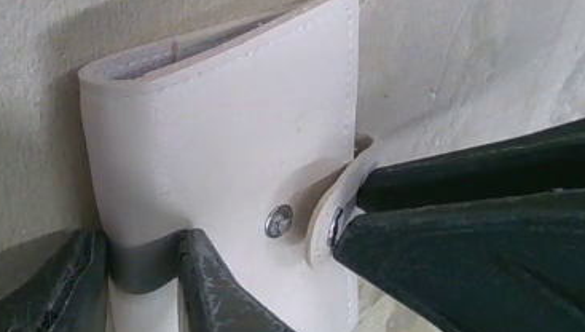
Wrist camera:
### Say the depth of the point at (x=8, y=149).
roughly 12.6cm

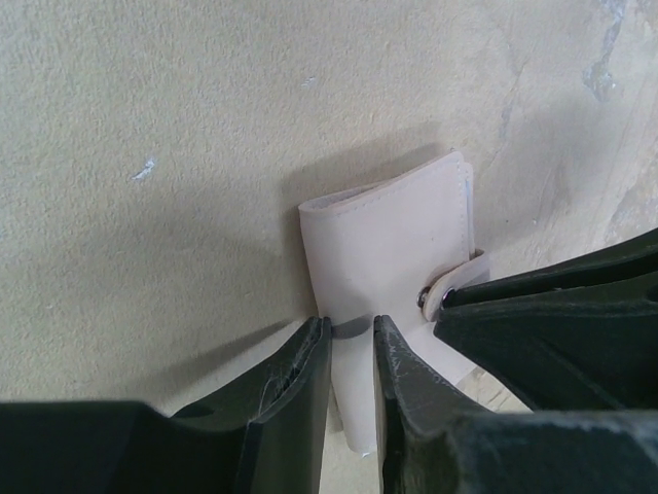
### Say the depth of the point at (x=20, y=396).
roughly 11.9cm

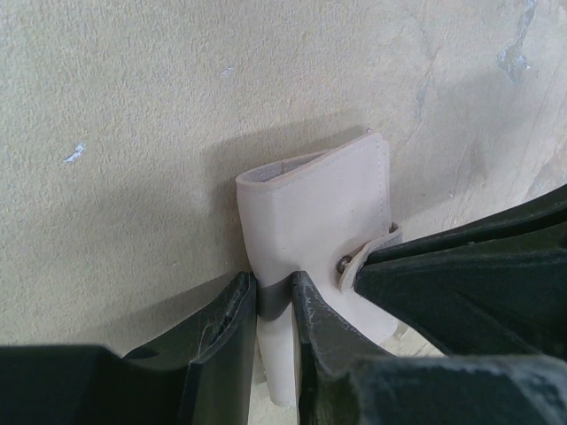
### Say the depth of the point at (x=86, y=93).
roughly 11.0cm

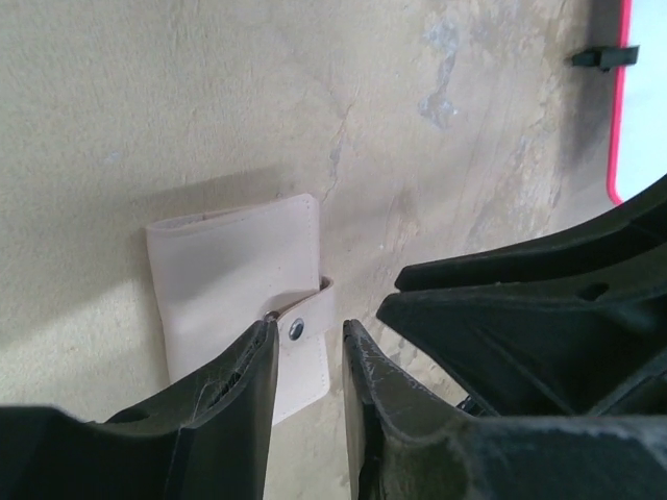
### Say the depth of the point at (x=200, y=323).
roughly 17.2cm

